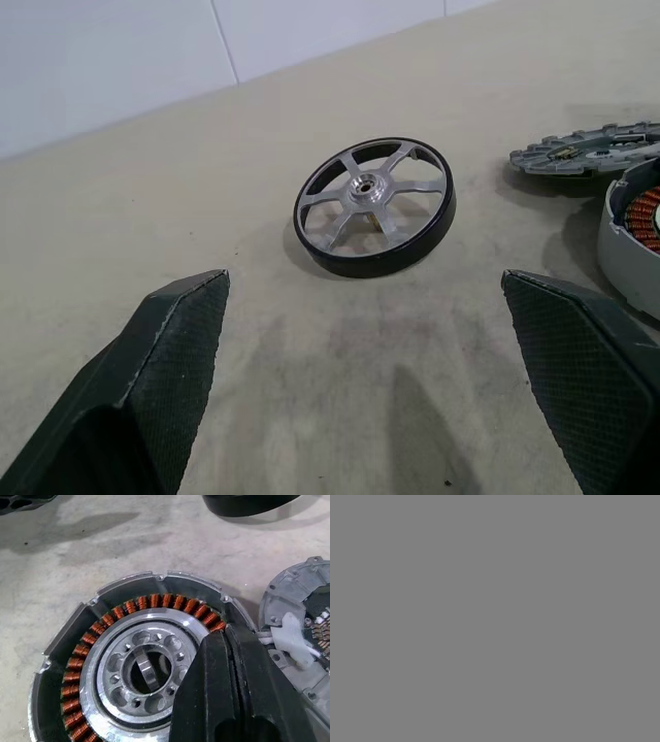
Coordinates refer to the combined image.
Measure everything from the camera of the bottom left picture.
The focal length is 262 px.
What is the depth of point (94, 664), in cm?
11.5
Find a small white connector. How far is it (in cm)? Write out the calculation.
Pixel: (292, 639)
Edge pixels: (281, 624), (308, 668)
Size in pixels = √((308 - 281)² + (668 - 624)²) = 52 px
Real size ≈ 2.0 cm
Depth = focal length × real size / size in pixels = 262 × 2.0 / 52 = 10.1 cm
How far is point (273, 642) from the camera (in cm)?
10.3
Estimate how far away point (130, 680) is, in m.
0.113
